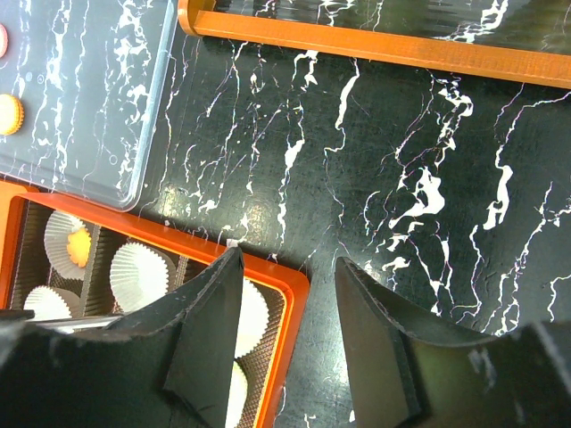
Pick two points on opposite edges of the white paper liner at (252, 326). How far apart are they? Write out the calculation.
Physical size: about 5.6 cm
Edges: (249, 351), (257, 289)
Apparent size = sqrt((257 - 249)^2 + (351 - 289)^2) = 63 px
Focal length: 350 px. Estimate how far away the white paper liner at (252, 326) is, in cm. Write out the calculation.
Distance from the camera = focal length * physical size / apparent size = 350 * 5.6 / 63 = 31.1 cm
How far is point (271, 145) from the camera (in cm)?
33.3
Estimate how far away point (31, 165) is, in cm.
43.0
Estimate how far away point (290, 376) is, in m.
0.333
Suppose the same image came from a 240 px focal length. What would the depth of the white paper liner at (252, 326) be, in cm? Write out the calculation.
Distance from the camera = focal length * physical size / apparent size = 240 * 5.6 / 63 = 21.3 cm
